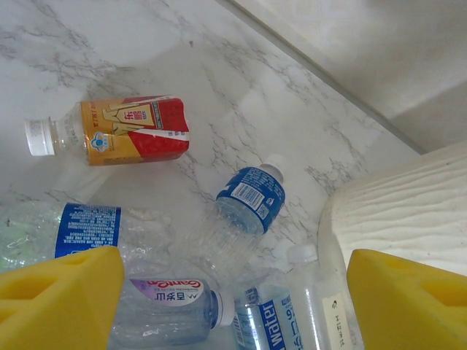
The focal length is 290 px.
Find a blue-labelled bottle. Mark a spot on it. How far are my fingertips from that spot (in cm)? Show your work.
Where the fingertips would meet: at (235, 262), depth ≈ 9.5 cm
Blue-labelled bottle: at (221, 242), depth ≈ 31.8 cm
Forward = object depth - fingertip depth = 31.8 - 9.5 = 22.3 cm
Right of the fingertips ≈ -1.3 cm
Down from the fingertips ≈ 4.7 cm
Total distance = √(forward² + right² + down²) = √(22.3² + (-1.3)² + 4.7²) = 22.8 cm
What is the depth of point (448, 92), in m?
0.462
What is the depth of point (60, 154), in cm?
26.6
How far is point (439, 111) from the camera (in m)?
0.502
